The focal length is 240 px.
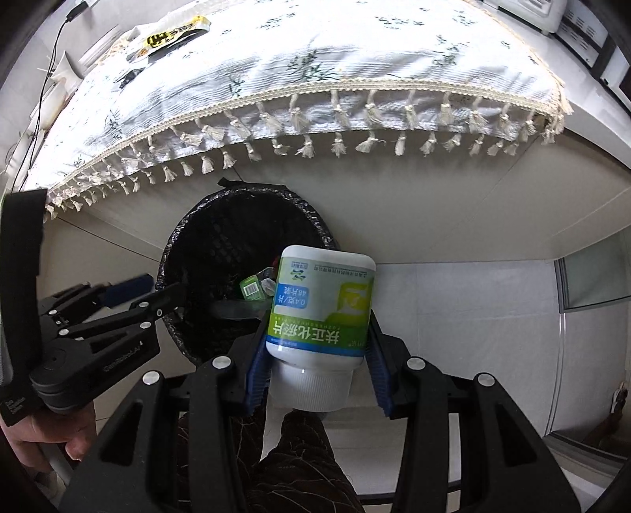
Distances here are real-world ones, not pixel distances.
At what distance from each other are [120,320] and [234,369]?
0.302 ft

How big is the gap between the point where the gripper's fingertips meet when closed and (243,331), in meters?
0.356

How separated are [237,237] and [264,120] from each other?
0.287 m

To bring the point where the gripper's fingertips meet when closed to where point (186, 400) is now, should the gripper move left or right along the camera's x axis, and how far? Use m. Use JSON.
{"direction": "left", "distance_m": 0.045}

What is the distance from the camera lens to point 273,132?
0.637 feet

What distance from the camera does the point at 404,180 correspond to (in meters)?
0.318

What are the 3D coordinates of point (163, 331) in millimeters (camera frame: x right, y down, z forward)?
(-531, 249, 666)

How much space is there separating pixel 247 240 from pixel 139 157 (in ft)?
0.914

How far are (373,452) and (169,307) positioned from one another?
1051mm

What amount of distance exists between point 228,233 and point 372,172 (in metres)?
0.269

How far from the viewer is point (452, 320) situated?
32.83 inches

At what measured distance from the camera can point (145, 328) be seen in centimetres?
10.1

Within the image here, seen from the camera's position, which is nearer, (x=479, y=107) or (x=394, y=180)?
(x=479, y=107)

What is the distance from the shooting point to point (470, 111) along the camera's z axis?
0.150m

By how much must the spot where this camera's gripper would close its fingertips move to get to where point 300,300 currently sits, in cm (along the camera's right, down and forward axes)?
(-0.9, -2.0, -3.8)

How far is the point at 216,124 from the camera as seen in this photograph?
183 mm

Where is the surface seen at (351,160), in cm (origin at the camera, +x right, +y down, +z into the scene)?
(3.6, -11.8, 27.9)

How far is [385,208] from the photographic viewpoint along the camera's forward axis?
415 mm

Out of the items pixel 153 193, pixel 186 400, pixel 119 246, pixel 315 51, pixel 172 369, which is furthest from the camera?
pixel 172 369

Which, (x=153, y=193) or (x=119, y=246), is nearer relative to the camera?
(x=153, y=193)

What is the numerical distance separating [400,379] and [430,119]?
202 mm

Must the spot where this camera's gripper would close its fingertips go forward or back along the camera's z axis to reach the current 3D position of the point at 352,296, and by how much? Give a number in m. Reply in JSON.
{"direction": "back", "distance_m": 0.036}

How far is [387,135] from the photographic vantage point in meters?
0.206

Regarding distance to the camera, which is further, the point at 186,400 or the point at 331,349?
the point at 331,349

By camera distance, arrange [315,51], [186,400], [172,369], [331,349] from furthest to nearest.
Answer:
[172,369], [315,51], [331,349], [186,400]

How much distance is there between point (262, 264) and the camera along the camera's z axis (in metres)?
0.542

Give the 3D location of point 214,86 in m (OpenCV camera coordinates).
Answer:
(-0.085, -0.135, 0.144)
